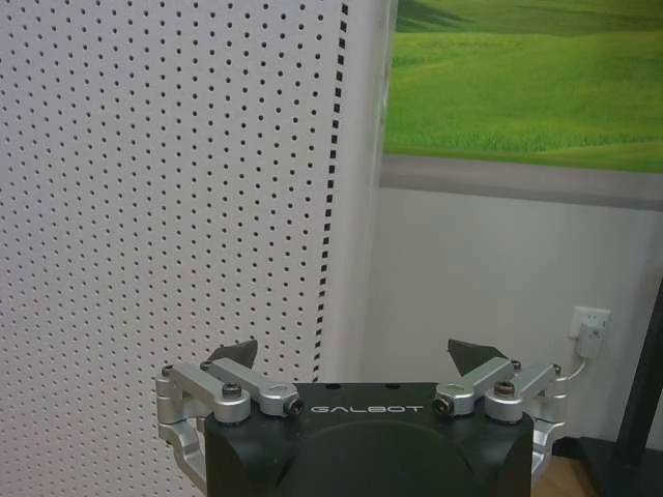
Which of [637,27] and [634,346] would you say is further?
[634,346]

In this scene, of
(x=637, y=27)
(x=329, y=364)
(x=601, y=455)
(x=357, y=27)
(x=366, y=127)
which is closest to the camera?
(x=357, y=27)

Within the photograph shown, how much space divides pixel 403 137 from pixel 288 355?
716mm

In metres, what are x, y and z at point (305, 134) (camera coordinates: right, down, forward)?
(-0.025, -0.108, 0.370)

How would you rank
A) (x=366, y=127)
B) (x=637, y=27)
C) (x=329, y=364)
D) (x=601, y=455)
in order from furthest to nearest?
(x=601, y=455) > (x=637, y=27) > (x=329, y=364) > (x=366, y=127)

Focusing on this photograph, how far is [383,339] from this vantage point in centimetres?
110.9

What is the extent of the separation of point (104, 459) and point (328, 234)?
398mm

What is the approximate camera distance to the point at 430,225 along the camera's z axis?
1021 mm

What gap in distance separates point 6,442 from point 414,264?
85.0 centimetres

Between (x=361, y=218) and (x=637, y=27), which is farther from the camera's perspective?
(x=637, y=27)

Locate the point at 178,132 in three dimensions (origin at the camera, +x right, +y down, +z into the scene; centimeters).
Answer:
(-14.8, -11.6, 38.9)

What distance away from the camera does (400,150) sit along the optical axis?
991 millimetres

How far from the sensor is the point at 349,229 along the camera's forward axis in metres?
0.404

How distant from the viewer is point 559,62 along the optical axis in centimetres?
90.0

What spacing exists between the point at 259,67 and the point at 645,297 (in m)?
1.059

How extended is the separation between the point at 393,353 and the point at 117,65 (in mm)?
933

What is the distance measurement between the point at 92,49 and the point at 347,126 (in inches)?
10.04

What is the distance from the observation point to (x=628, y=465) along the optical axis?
0.951 metres

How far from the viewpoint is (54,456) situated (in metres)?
0.505

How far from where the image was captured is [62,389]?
48.2 cm

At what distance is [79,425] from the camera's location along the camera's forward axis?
19.21 inches

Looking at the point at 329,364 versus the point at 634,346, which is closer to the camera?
the point at 329,364

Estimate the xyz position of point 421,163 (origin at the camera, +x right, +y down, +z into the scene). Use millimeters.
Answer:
(215, -219, 990)
